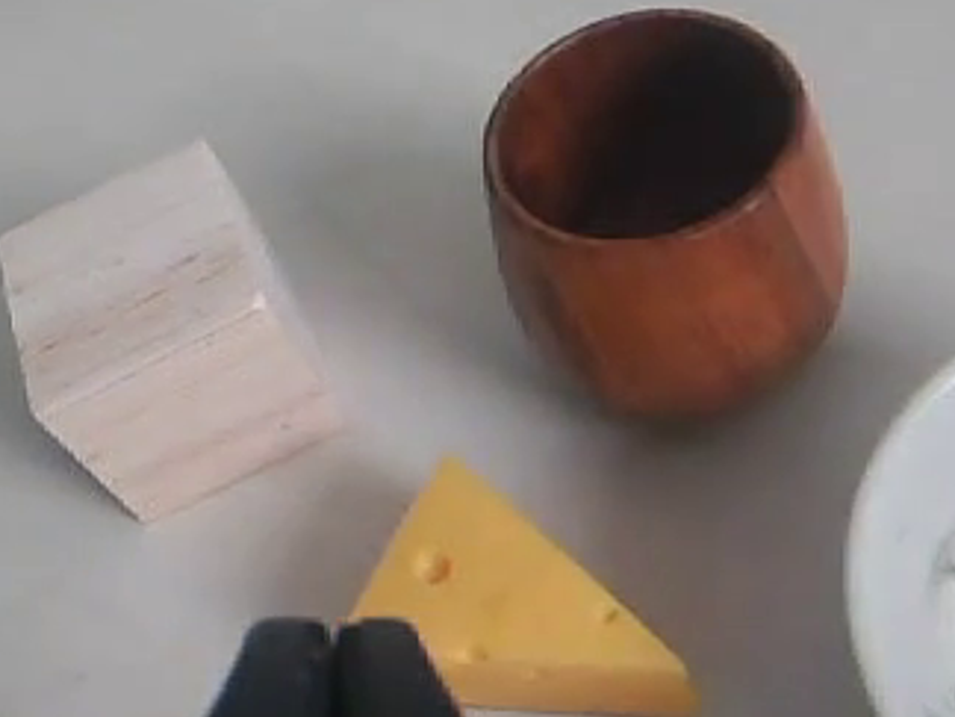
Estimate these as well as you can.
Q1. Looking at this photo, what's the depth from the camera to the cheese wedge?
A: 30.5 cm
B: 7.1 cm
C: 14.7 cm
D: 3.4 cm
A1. A

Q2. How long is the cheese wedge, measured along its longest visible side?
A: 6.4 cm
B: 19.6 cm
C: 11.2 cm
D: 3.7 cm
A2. A

